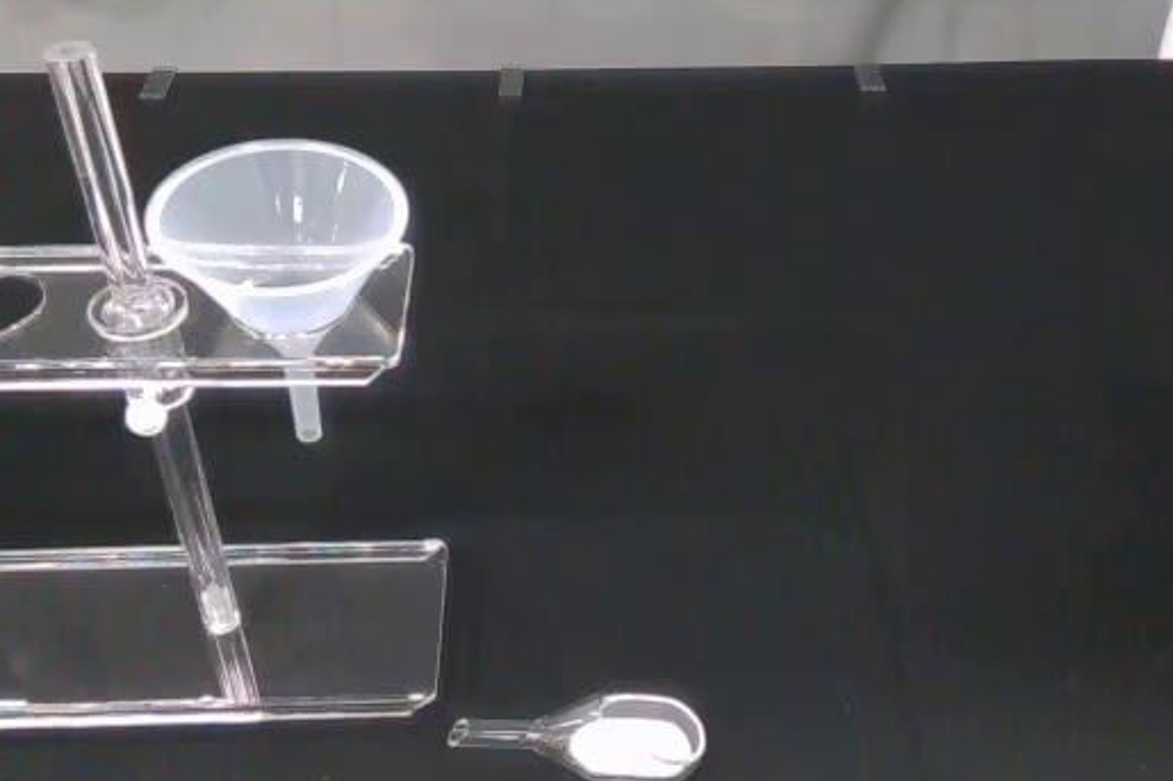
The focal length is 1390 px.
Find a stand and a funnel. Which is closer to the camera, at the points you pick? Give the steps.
Stand: pixel (5, 625), depth ≈ 63.6 cm
Funnel: pixel (283, 240), depth ≈ 51.4 cm
Depths: 51.4 < 63.6
Closer: funnel
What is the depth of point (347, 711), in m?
0.600
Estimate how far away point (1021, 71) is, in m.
1.053
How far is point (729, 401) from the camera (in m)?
0.760
